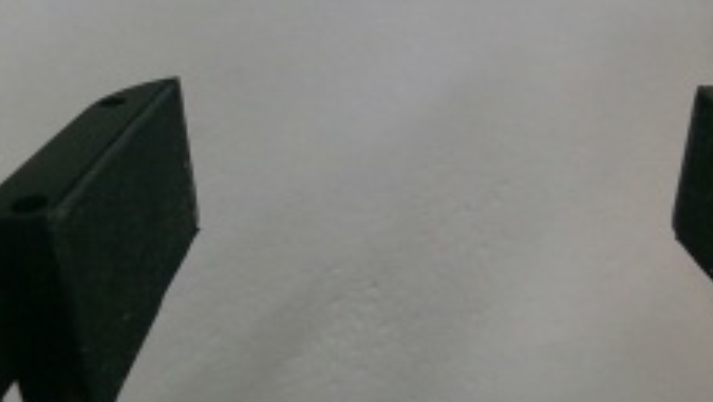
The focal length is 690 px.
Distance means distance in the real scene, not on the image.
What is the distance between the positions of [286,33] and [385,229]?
6.1cm

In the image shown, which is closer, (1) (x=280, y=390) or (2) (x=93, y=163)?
(2) (x=93, y=163)

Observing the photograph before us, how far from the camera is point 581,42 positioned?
0.606 ft

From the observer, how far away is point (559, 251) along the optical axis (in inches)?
6.54

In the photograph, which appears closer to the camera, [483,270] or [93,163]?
[93,163]

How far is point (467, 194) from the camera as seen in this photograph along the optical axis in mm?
171

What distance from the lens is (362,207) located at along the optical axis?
170mm

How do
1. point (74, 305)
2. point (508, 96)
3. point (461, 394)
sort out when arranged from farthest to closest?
point (508, 96) > point (461, 394) > point (74, 305)

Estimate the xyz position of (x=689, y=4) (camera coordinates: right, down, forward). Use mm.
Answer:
(96, -56, 189)

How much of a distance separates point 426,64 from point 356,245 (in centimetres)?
5.3

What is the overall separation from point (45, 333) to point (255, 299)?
3.44 inches

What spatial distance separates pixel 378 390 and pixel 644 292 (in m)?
0.07

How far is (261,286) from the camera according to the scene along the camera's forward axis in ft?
0.54

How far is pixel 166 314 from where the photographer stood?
6.36 inches

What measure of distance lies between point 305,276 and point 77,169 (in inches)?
3.54

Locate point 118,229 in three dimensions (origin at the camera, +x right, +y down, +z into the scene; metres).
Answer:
(-0.028, 0.003, 0.084)

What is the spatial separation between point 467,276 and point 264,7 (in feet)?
0.30

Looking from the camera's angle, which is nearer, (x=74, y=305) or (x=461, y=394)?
(x=74, y=305)

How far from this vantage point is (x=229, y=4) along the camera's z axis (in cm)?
18.8

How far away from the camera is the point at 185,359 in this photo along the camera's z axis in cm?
15.8

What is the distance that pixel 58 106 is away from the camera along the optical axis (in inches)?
7.02

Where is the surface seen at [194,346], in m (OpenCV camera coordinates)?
(-0.036, 0.032, 0.159)

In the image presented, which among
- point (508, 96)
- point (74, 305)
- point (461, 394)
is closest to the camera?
point (74, 305)
